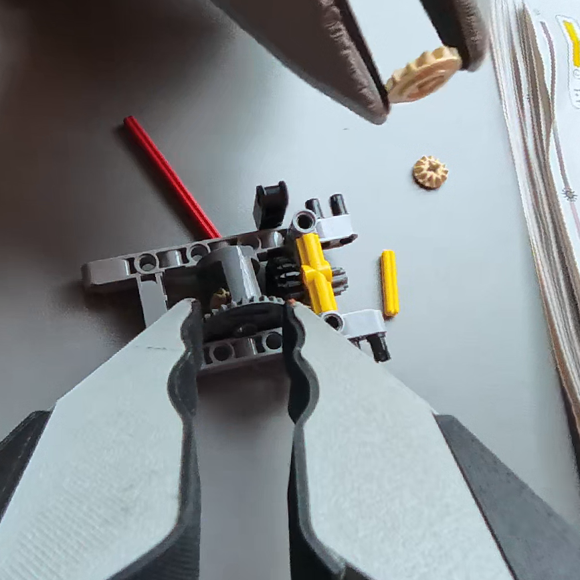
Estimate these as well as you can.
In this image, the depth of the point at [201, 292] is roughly 0.173 m.
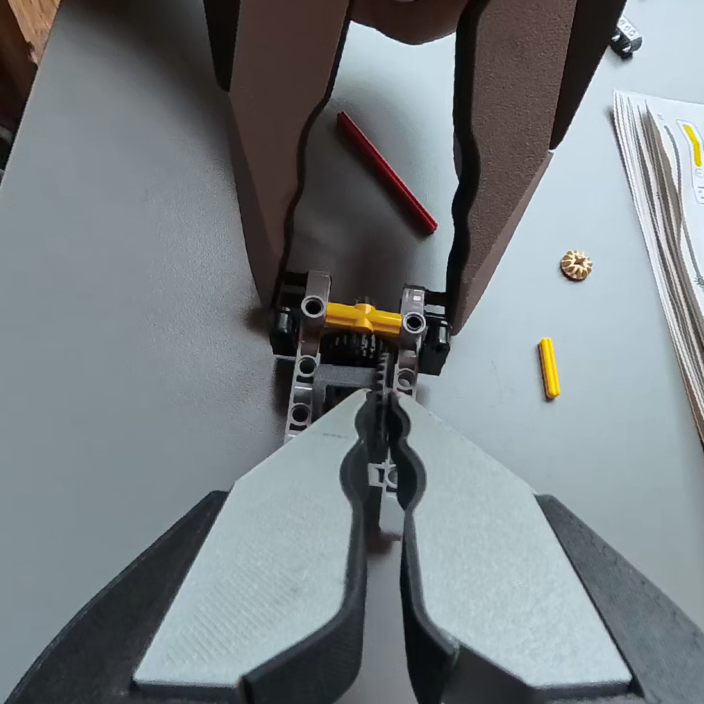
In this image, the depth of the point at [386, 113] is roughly 0.243 m.
